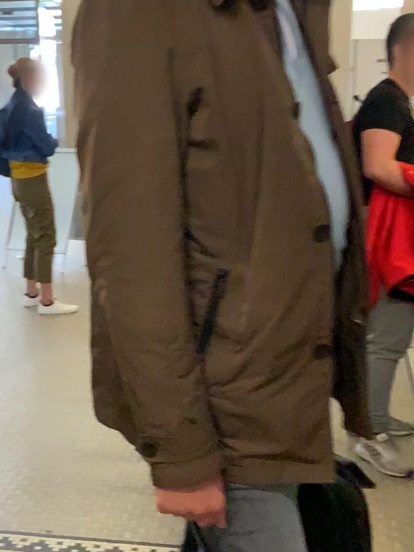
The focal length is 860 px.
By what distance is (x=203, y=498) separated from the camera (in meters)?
1.23

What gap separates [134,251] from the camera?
115 cm

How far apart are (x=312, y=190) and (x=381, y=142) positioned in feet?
6.94

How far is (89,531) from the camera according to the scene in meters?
2.82

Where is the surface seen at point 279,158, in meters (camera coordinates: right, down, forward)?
(0.10, -0.16, 1.21)

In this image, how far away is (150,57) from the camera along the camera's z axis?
1.13 metres

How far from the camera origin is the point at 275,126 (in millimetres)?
1211

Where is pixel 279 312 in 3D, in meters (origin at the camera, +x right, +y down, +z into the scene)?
(0.10, 0.05, 1.21)

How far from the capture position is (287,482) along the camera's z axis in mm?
1311

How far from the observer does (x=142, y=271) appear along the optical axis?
115 centimetres

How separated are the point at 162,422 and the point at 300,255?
0.30 metres

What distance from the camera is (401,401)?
13.0 ft

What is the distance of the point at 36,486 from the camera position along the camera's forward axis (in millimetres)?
3157

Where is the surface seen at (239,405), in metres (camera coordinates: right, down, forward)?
(0.05, 0.19, 1.25)

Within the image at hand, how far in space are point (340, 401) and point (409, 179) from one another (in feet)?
6.57
